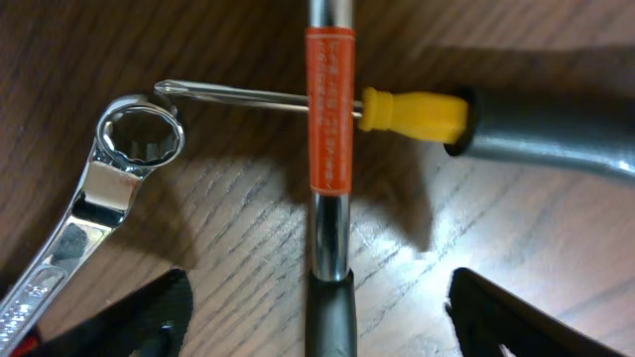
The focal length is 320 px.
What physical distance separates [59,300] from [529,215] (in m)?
0.16

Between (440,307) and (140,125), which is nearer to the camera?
(140,125)

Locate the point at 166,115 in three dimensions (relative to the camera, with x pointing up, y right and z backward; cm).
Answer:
(1.5, -3.5, -7.5)

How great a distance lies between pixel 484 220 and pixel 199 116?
0.09m

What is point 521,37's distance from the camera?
0.08 metres

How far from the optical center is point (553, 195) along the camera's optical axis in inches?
3.93

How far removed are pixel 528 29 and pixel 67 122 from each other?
12.1 cm

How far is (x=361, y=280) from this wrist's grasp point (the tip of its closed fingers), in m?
0.02

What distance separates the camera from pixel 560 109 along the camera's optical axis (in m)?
0.08

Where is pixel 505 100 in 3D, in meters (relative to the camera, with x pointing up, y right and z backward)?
(0.018, 0.044, -0.074)

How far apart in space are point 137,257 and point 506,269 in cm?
12.4

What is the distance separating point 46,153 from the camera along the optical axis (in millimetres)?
87

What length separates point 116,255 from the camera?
0.10 meters

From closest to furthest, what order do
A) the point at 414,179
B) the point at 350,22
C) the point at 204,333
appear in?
the point at 350,22 < the point at 414,179 < the point at 204,333

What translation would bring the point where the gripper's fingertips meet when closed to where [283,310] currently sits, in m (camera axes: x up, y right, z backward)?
(-0.013, -0.011, -0.019)

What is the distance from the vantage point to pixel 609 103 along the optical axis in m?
0.08

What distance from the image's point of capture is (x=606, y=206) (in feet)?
0.34

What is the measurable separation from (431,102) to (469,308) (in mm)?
54

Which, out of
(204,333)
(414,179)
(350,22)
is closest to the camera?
(350,22)

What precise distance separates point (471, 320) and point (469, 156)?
0.140ft

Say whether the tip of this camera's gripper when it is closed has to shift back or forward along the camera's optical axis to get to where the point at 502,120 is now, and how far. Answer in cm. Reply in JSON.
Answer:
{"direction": "back", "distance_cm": 2.2}

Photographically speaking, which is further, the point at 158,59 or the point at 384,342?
the point at 384,342

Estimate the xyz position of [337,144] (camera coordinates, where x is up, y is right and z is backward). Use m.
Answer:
(0.008, 0.005, -0.074)

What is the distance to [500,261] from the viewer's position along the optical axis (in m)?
0.11

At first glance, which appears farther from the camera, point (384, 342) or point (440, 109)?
point (384, 342)

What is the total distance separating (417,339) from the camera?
0.12 m

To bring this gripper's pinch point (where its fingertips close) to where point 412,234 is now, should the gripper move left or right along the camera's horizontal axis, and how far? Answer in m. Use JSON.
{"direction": "right", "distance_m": 0.032}
